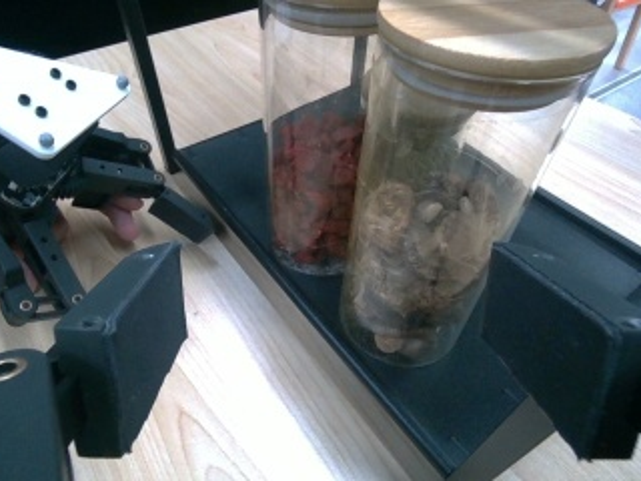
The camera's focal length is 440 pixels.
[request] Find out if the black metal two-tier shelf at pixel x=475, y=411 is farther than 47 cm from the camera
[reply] no
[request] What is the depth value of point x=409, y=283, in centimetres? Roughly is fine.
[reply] 18 cm
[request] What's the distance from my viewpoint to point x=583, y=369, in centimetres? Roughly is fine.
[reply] 7 cm
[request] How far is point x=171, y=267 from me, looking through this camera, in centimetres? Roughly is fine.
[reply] 9 cm
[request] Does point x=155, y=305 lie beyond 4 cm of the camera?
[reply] yes
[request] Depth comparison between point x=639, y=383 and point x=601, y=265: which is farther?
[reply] point x=601, y=265
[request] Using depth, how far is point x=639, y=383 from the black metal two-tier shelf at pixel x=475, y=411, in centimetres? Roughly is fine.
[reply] 16 cm
